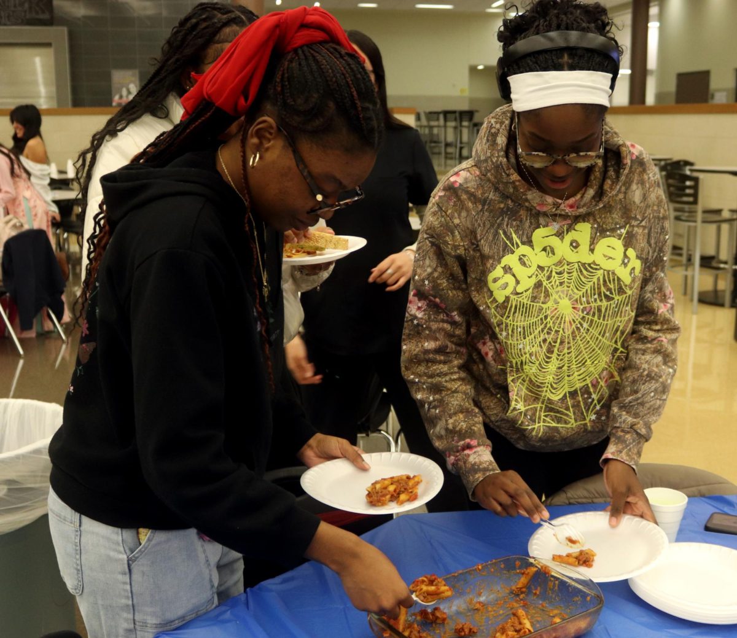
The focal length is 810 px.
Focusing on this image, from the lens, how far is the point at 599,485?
5.00 ft

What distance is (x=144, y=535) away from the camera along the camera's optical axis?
106 cm

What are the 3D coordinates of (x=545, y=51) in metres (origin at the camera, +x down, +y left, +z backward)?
(-0.45, -0.30, -1.35)

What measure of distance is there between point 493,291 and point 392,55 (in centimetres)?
1502

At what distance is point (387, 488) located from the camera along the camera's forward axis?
134 cm

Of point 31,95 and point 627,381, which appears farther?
point 31,95

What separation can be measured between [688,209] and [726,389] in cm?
317

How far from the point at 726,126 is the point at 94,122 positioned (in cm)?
727

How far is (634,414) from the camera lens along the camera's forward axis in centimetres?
146

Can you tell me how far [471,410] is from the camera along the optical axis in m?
1.49

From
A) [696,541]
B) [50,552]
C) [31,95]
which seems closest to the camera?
[696,541]

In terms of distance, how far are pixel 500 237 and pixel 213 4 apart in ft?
2.73

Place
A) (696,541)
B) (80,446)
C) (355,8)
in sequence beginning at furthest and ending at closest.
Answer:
(355,8)
(696,541)
(80,446)

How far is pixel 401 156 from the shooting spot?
2.48 metres

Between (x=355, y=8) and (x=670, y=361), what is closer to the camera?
(x=670, y=361)

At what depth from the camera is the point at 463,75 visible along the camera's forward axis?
15.9 meters

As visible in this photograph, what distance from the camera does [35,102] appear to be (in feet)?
39.1

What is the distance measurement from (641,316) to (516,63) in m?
0.53

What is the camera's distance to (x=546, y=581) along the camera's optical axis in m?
1.15

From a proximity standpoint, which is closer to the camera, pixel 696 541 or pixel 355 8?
pixel 696 541

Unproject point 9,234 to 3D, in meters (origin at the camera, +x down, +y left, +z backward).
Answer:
(-0.53, 2.25, -5.05)

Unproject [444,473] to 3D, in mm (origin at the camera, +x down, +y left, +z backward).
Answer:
(382, -189, -1987)

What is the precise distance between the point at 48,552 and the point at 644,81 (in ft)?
36.7
